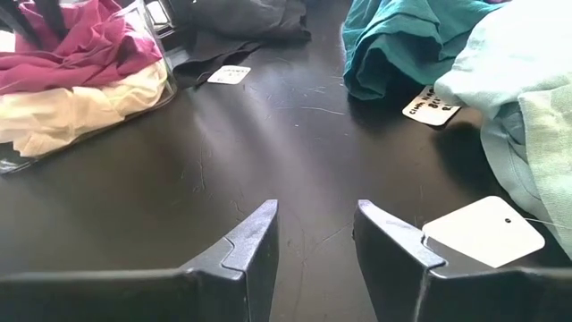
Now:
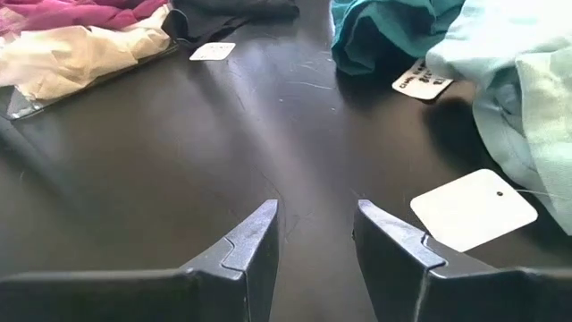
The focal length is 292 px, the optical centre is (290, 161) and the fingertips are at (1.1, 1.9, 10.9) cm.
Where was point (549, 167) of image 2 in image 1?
[552, 198]
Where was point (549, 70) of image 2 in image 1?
[550, 106]
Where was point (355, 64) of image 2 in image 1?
[366, 90]
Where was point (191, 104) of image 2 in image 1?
[209, 127]
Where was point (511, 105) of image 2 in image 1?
[518, 133]
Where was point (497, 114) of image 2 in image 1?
[504, 142]
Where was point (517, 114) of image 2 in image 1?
[523, 144]
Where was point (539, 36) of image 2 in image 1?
[540, 73]
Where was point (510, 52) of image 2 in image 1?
[514, 87]
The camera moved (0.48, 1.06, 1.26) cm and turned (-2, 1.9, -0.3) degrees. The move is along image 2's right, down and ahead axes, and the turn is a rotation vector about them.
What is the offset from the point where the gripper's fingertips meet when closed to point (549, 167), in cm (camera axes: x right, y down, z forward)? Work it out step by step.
Same point in image 1: (552, 198)
Lens distortion: small
Corrected for the turn = (552, 198) rotated by (2, -1.9, 0.3) degrees = (534, 188)
Shift in y = 188 - 167 = 21 px
Pixels from centre = 188 - 161 = 27 px
Depth = (focal length * move down - pixels from centre * move ahead) / shift = (292 * 1.06 - 27 * 1.26) / 21 = (309.52 - 34.02) / 21 = 275.5 / 21 = 13.1 cm
Right of the camera ~ 11.8 cm
Down from the camera ~ 0.3 cm
From the fingertips = (right, down, depth) - fingertips = (11.8, 0.3, 13.1) - (1.1, 1.9, 10.9) = (10.7, -1.6, 2.2) cm
If I closed now, would that point be between the fingertips? no
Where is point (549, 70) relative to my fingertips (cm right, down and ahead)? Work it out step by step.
Same point in image 1: (550, 106)
Lens distortion: small
Corrected for the turn = (550, 106) rotated by (2, -1.9, 0.3) degrees = (535, 98)
Shift in y = 98 - 70 = 28 px
Pixels from centre = 98 - 161 = -63 px
Depth = (focal length * move down - pixels from centre * move ahead) / shift = (292 * 1.06 - (-63) * 1.26) / 28 = (309.52 - (-79.38)) / 28 = 388.9 / 28 = 13.9 cm
Right of the camera ~ 12.5 cm
Down from the camera ~ -4.4 cm
From the fingertips = (right, down, depth) - fingertips = (12.5, -4.4, 13.9) - (1.1, 1.9, 10.9) = (11.4, -6.3, 3.0) cm
If I closed now, would that point be between the fingertips? no
